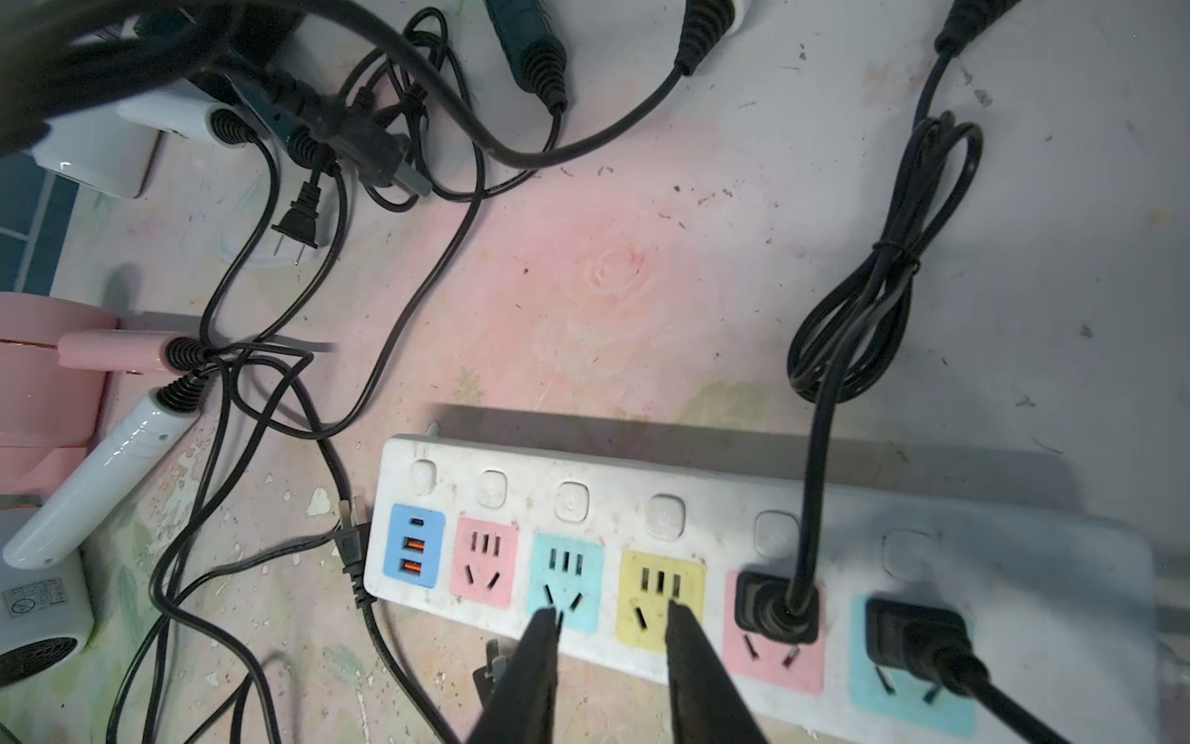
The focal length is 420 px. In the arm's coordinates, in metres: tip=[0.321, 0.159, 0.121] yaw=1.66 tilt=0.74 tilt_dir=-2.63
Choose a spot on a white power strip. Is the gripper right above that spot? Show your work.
White power strip: at (498, 525)
Spot straight below the gripper: (671, 561)
Offset right in the picture ≈ -0.080 m
Offset up in the picture ≈ 0.009 m
Picture right, in the arm's axes = (cos(yaw), sin(yaw)) = (cos(1.66), sin(1.66)) = (-0.089, 0.996)
Picture up, in the arm's axes = (-sin(yaw), cos(yaw)) = (-0.996, -0.089)
Move = offset right × picture right + offset up × picture up = -0.080 × (-0.089, 0.996) + 0.009 × (-0.996, -0.089) = (-0.002, -0.080) m
Target = tip + move = (0.321, 0.159) + (-0.002, -0.080) = (0.319, 0.079) m
Distance to move = √((-0.002)² + (-0.080)²) = 0.080 m
Lined up (within 0.02 m)? 0.080 ≥ 0.02, so no
